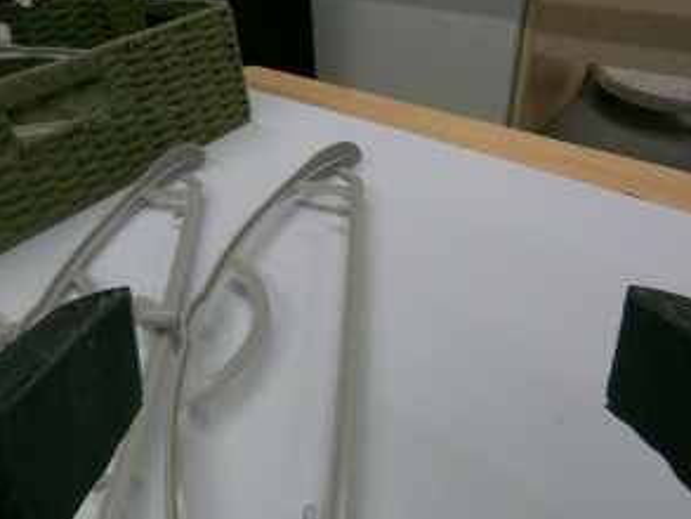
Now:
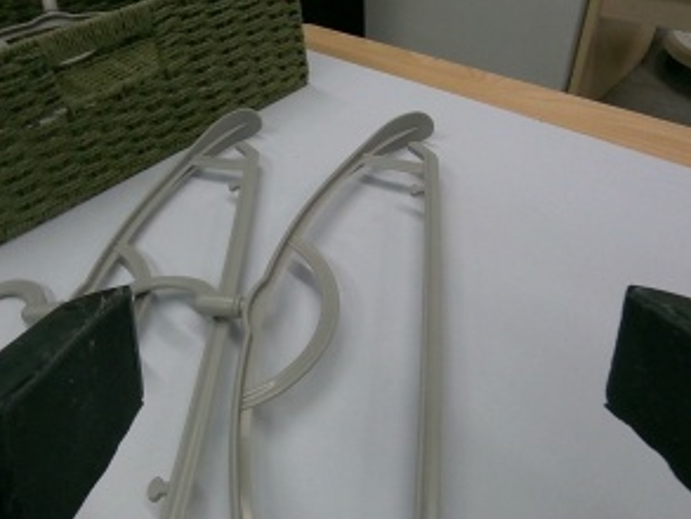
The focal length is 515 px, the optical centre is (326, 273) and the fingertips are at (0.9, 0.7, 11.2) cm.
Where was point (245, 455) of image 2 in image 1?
[180, 446]
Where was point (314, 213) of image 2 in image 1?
[250, 234]
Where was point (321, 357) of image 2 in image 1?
[251, 359]
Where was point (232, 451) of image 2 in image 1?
[168, 444]
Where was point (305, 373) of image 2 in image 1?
[236, 374]
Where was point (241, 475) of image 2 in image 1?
[176, 464]
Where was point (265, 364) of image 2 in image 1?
[202, 367]
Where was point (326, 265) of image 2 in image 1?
[260, 279]
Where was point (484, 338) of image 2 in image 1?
[400, 336]
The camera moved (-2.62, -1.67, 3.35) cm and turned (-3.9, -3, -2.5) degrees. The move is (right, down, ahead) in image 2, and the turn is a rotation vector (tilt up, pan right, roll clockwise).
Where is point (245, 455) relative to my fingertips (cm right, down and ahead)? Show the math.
Same point in image 1: (180, 446)
Lens distortion: small
Without the rotation = (180, 446) rotated by (3.9, 3, 2.5) degrees = (205, 400)
Shift in y = 400 − 455 = -55 px
Pixels from centre = 400 − 273 = 127 px
Depth = (focal length × move down − pixels from centre × move ahead) / shift = (515 × (-1.67) − 127 × 3.35) / (-55) = (-860.05 − 425.45) / (-55) = -1285.5 / (-55) = 23.4 cm
Right of the camera = (x − centre x) × depth / focal length = (245 − 326) × 23.4 / 515 = -3.7 cm
Down from the camera = (y − centre y) × depth / focal length = (455 − 273) × 23.4 / 515 = 8.3 cm
Offset = (right, down, depth) − fingertips = (-3.7, 8.3, 23.4) − (0.9, 0.7, 11.2) = (-4.6, 7.6, 12.2) cm
Would closing now pinch that exact spot? no
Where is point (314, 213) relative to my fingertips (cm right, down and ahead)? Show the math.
Same point in image 1: (250, 234)
Lens distortion: small
Without the rotation = (250, 234) rotated by (3.9, 3, 2.5) degrees = (279, 196)
Shift in x = 279 − 314 = -35 px
Pixels from centre = 279 − 326 = -47 px
Depth = (focal length × move right − pixels from centre × move ahead) / shift = (515 × (-2.62) − (-47) × 3.35) / (-35) = (-1349.3 − (-157.45)) / (-35) = -1191.85 / (-35) = 34.1 cm
Right of the camera = (x − centre x) × depth / focal length = (314 − 326) × 34.1 / 515 = -0.8 cm
Down from the camera = (y − centre y) × depth / focal length = (213 − 273) × 34.1 / 515 = -4.0 cm
Offset = (right, down, depth) − fingertips = (-0.8, -4.0, 34.1) − (0.9, 0.7, 11.2) = (-1.7, -4.7, 22.9) cm
Would closing now pinch that exact spot? no
